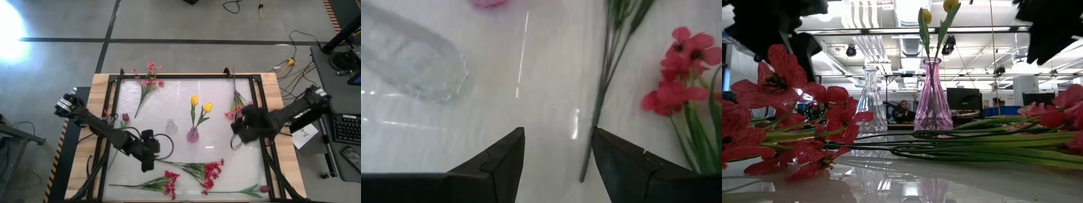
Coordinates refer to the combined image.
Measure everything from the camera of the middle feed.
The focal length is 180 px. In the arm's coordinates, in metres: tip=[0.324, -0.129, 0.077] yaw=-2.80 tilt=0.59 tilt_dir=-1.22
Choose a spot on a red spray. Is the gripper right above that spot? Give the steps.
Red spray: pixel (682, 62)
Going straight down, the gripper lands at: (552, 142)
Offset right in the image ≈ 0.119 m
Offset up in the image ≈ 0.069 m
Image right, in the arm's axes = (cos(yaw), sin(yaw)) = (cos(-2.80), sin(-2.80)) = (-0.942, -0.335)
Image up, in the arm's axes = (-sin(yaw), cos(yaw)) = (0.335, -0.942)
Move = offset right × image right + offset up × image up = 0.119 × (-0.942, -0.335) + 0.069 × (0.335, -0.942) = (-0.089, -0.105) m
New position = tip + move = (0.324, -0.129) + (-0.089, -0.105) = (0.235, -0.234) m
Length of the move = √((-0.089)² + (-0.105)²) = 0.138 m
Lined up (within 0.02 m)? 0.138 ≥ 0.02, so no
